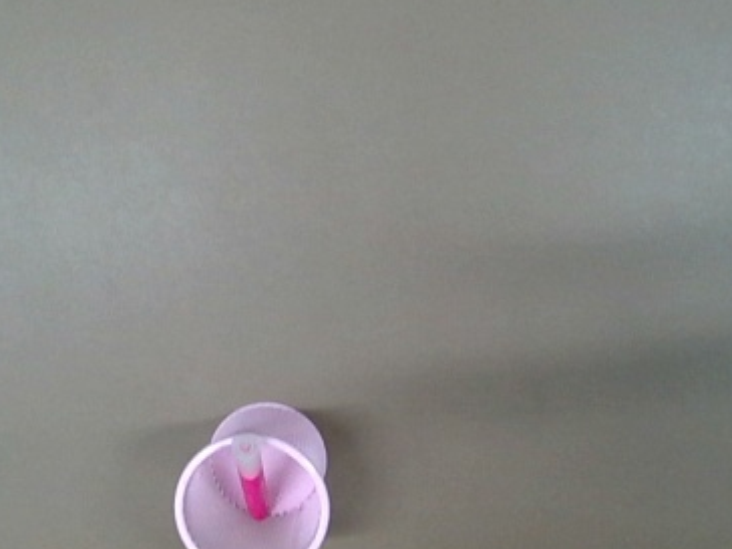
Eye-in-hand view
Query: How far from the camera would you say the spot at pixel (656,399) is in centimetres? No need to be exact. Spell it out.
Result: Fifty-four centimetres
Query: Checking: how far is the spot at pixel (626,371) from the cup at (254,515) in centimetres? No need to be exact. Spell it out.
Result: Twenty-seven centimetres
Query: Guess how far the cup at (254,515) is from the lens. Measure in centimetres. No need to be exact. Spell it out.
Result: Fifty-three centimetres
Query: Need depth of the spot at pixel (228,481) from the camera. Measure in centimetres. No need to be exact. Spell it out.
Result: Fifty-three centimetres
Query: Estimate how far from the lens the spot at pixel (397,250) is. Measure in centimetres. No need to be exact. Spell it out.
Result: Fifty-three centimetres
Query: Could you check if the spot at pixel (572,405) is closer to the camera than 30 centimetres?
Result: No
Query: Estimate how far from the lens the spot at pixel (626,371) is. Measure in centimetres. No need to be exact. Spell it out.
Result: Fifty-four centimetres
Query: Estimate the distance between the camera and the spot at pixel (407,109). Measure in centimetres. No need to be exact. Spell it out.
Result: Fifty-two centimetres
